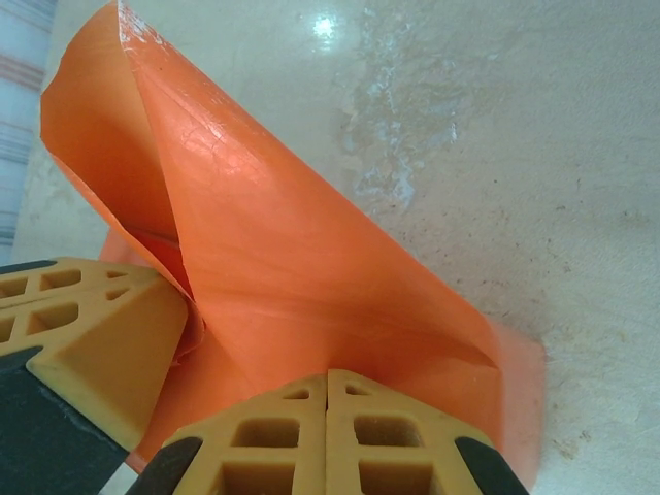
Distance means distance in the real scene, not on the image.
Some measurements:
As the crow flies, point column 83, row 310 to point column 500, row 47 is 24 centimeters.
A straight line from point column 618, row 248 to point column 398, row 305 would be 16 centimeters long.
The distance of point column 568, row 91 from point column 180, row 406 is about 23 centimeters.
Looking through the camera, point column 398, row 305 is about 8 centimeters away.
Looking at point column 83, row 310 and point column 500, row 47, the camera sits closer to point column 83, row 310.
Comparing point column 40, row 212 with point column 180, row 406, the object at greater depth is point column 40, row 212.
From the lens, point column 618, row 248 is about 19 centimeters away.
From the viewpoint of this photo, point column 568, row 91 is 21 centimeters away.
